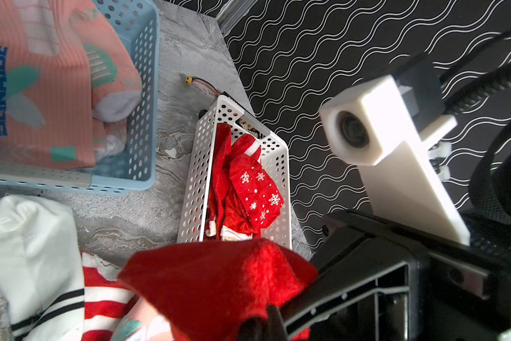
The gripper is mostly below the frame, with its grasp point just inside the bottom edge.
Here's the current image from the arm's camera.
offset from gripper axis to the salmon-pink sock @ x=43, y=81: 23.8 centimeters to the left, 6.8 centimeters up
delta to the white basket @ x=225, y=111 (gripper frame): 7.4 centimeters to the left, 0.4 centimeters up, 40.4 centimeters forward
